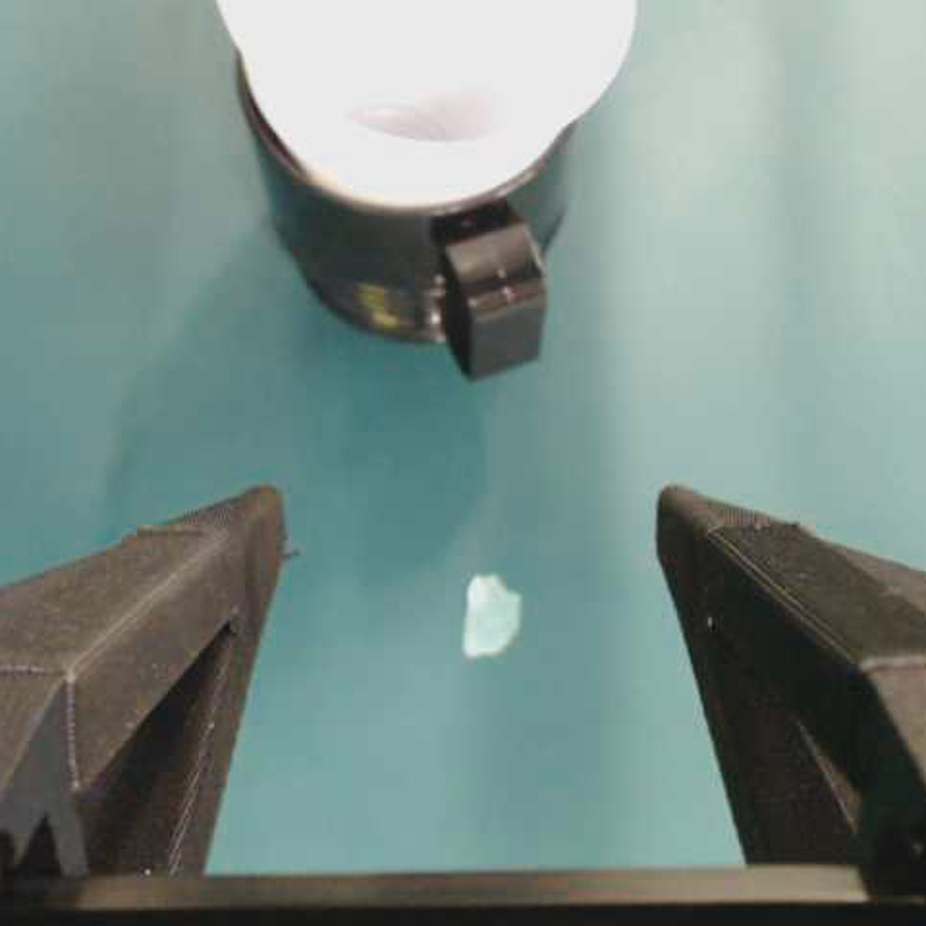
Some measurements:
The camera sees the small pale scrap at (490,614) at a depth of 27.3 centimeters.
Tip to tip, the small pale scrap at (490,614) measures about 1.9 centimeters.
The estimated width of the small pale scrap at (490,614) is 1.3 centimeters.
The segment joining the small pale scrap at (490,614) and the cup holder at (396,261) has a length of 8.1 centimeters.
